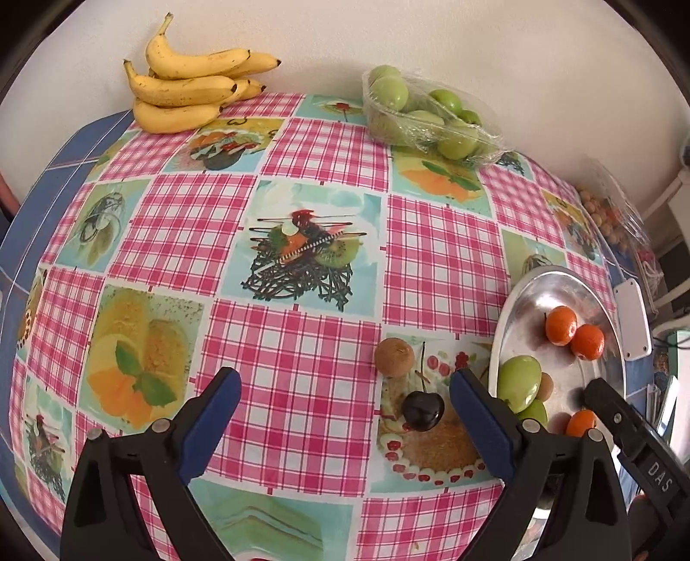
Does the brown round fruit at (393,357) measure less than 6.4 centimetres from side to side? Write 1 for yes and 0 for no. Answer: 1
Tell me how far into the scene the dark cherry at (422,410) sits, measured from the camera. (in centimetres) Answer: 15.1 centimetres
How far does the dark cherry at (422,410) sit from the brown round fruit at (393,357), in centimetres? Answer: 4.0 centimetres
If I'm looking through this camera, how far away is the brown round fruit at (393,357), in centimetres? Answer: 15.8 centimetres
